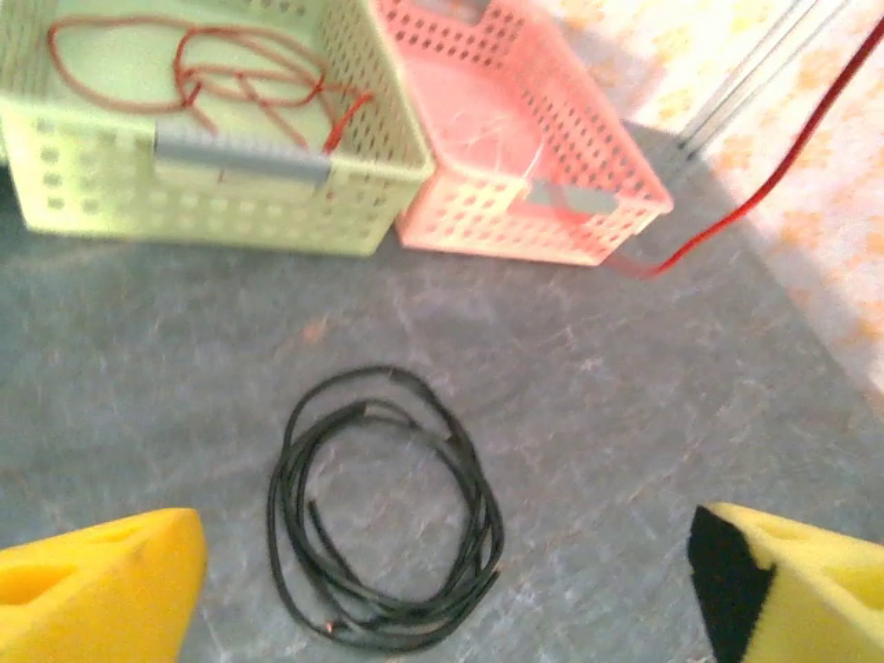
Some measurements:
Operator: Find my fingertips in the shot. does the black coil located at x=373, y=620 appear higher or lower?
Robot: Lower
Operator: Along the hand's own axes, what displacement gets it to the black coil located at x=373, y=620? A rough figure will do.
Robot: Left: 3 centimeters, down: 14 centimeters and forward: 9 centimeters
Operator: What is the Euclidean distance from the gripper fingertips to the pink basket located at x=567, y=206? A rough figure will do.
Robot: 31 centimeters
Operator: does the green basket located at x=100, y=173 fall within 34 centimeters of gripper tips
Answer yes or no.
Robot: Yes
